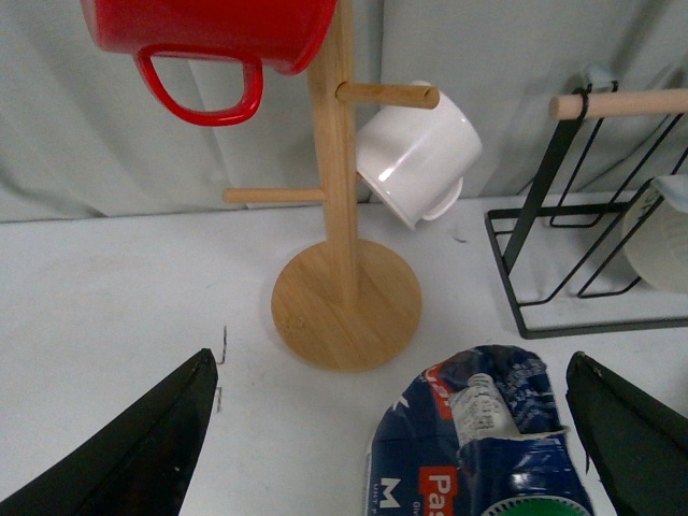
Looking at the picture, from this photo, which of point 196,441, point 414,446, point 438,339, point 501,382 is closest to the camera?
point 196,441

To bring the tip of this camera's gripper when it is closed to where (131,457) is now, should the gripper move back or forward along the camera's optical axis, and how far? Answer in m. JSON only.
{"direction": "back", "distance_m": 0.034}

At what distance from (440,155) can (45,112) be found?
271 mm

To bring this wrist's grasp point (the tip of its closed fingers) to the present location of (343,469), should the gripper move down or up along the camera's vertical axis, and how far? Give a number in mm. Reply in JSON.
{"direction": "down", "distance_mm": 120}

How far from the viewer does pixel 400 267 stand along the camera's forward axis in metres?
0.375

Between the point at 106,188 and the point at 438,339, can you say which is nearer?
the point at 438,339

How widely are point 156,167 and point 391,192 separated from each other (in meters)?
0.222

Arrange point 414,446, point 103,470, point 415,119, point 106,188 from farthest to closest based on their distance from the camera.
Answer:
point 106,188, point 415,119, point 414,446, point 103,470

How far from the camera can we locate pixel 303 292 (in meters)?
0.362

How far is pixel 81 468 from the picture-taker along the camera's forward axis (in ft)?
0.210

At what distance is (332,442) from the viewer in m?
0.306

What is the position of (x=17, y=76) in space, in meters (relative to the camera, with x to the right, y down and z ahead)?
(-0.208, -0.119, 0.271)

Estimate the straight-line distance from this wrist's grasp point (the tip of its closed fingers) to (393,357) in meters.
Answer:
0.246

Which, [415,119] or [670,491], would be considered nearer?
[670,491]

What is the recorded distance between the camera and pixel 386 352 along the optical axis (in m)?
0.331

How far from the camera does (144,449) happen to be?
0.070 meters

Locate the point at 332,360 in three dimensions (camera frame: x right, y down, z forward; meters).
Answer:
(-0.009, 0.073, 0.328)

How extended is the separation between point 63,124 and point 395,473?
1.049ft

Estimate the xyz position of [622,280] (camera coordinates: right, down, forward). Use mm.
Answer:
(238, 13, 363)

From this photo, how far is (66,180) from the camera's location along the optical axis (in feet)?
1.198

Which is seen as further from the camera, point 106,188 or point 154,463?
point 106,188

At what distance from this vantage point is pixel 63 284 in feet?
1.295

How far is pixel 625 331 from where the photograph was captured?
34.6 centimetres

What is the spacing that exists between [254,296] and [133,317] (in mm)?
106

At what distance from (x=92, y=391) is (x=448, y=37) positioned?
1.191ft

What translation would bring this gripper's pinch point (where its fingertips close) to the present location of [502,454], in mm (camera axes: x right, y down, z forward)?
(30, 25, 4)
